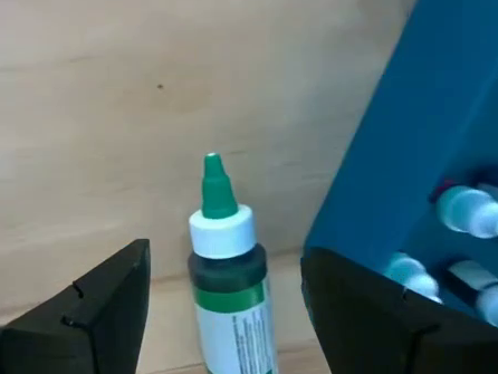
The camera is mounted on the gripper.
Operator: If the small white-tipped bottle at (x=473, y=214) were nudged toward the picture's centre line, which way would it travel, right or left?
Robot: left
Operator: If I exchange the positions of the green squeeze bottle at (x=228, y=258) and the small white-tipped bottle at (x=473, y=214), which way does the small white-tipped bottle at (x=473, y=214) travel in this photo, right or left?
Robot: left
